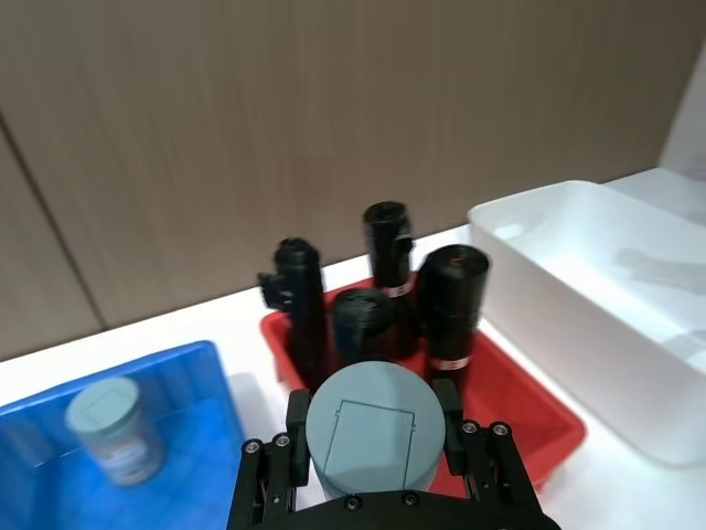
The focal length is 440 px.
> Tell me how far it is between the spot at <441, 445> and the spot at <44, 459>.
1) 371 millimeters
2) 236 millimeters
1
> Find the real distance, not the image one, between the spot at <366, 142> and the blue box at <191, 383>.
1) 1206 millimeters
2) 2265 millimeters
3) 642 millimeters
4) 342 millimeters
4
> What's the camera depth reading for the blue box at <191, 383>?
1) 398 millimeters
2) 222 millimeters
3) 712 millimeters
1
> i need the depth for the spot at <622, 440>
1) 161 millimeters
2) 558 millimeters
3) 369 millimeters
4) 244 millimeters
3
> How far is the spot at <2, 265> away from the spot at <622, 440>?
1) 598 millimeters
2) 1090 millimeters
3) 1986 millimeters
1
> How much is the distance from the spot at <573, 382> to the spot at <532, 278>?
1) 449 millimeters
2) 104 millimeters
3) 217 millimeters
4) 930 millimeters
2
